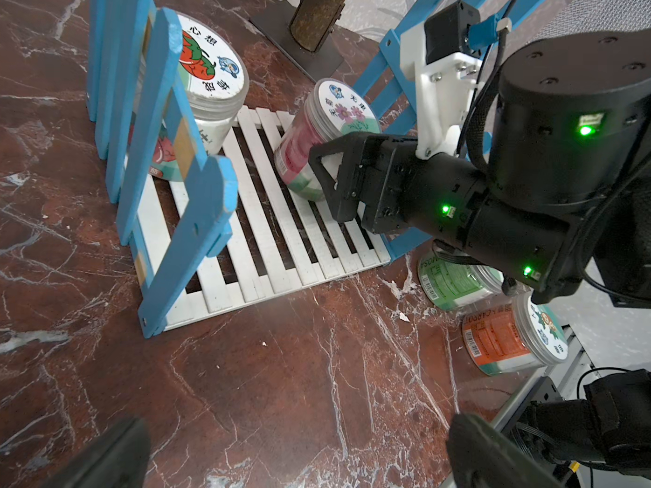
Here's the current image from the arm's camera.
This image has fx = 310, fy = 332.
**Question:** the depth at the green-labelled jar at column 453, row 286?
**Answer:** That's 41.4 centimeters.

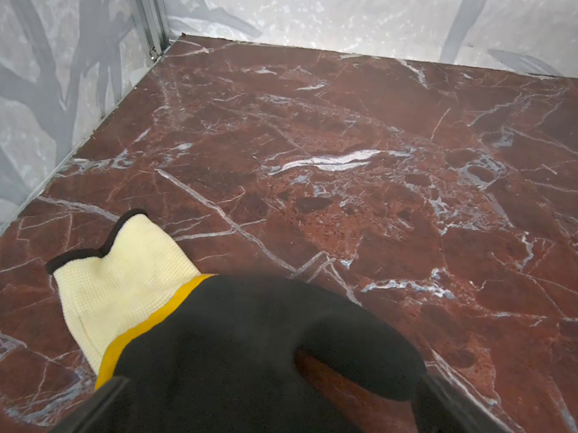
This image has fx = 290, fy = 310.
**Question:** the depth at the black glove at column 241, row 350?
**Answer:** That's 13.2 centimeters.

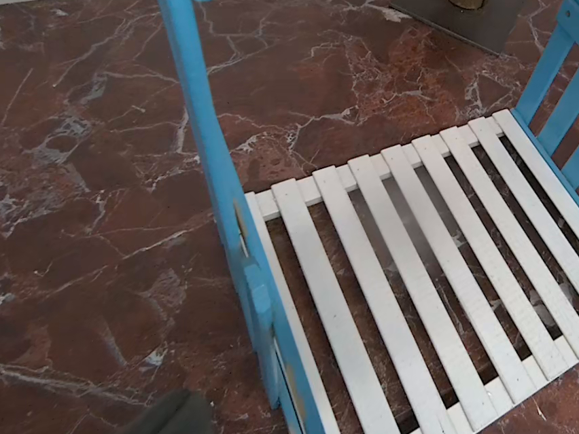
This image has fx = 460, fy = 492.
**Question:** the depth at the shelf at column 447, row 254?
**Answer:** That's 34.2 centimeters.

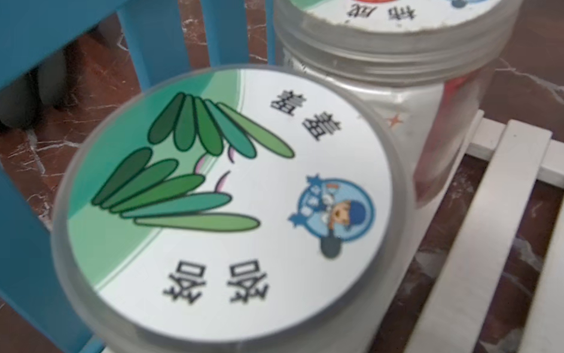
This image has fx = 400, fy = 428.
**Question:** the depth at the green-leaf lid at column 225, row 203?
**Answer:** That's 8.9 centimeters.

